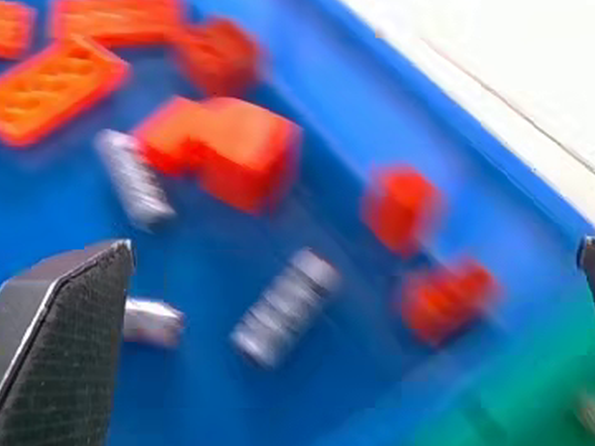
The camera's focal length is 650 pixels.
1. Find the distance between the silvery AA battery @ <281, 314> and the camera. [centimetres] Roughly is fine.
23
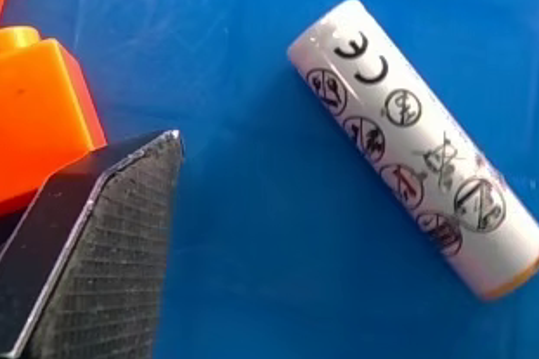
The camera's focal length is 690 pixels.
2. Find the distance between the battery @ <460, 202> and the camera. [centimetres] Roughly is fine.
11
